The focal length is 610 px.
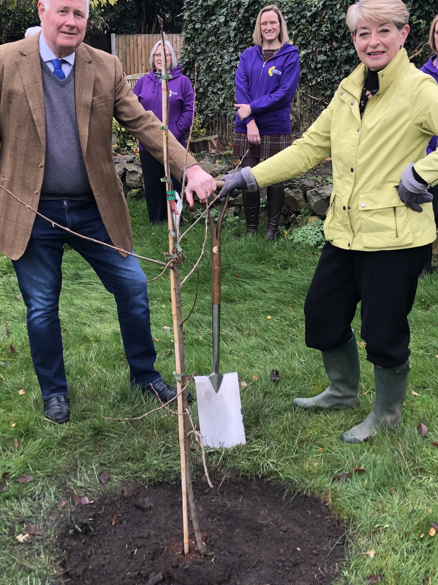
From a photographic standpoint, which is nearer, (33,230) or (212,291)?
(212,291)

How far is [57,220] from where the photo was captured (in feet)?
10.2

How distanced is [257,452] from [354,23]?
2018 mm

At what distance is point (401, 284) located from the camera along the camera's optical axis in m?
2.80

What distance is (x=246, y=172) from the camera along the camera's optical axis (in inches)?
111

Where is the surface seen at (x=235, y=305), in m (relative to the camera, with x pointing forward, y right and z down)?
(4.89, 0.13, 0.10)

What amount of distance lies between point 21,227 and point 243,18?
25.1 ft

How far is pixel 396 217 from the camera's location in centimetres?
268

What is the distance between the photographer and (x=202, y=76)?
408 inches

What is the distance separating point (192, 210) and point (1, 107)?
4155mm

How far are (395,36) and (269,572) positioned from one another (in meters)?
2.21

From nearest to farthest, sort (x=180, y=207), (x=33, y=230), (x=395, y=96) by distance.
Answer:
(x=180, y=207) < (x=395, y=96) < (x=33, y=230)

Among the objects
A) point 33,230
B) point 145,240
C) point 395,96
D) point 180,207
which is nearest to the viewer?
point 180,207

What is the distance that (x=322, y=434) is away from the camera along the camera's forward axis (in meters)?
3.20

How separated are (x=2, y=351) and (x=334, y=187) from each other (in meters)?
2.46

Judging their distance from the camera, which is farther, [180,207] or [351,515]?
[351,515]

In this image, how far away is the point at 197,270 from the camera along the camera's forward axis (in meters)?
3.96

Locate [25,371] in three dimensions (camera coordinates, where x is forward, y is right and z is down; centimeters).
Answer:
(385, -121, 49)

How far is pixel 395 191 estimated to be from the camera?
2.67 metres

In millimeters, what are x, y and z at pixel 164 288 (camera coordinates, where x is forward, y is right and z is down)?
(5257, -470, -35)

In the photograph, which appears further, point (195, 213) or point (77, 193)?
point (195, 213)

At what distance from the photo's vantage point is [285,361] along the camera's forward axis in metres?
3.93

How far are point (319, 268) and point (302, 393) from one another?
87 cm
